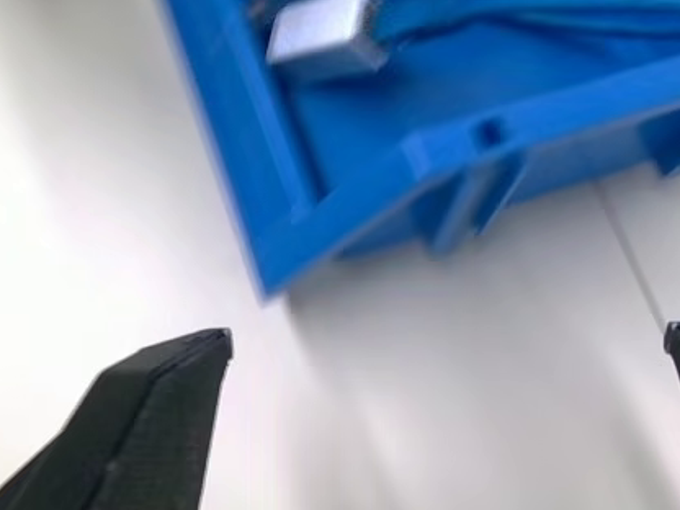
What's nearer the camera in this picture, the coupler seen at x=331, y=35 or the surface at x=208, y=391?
The surface at x=208, y=391

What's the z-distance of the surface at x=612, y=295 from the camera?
21.4cm

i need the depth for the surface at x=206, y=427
9.1cm

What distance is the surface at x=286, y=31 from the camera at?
21.8cm

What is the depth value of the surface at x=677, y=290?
21.8cm

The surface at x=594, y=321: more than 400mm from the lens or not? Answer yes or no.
No

